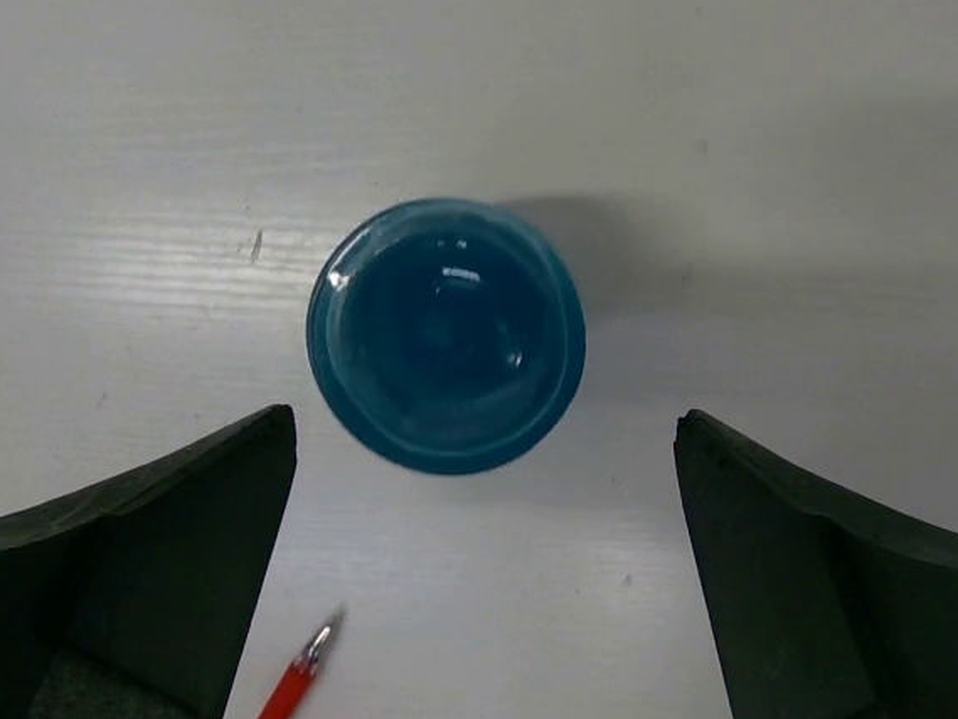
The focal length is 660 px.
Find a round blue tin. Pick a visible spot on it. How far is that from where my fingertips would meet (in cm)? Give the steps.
Where the fingertips would meet: at (482, 424), depth ≈ 14.9 cm
Round blue tin: at (448, 335), depth ≈ 15.1 cm
Ahead = object depth - fingertip depth = 15.1 - 14.9 = 0.2 cm
Right of the fingertips ≈ -0.8 cm
Down from the fingertips ≈ -2.0 cm
Distance = sqrt(ahead^2 + right^2 + down^2) = sqrt(0.2^2 + (-0.8)^2 + (-2.0)^2) = 2.2 cm
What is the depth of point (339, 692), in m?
0.24
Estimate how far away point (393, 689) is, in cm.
24.1
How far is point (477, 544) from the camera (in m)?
0.23
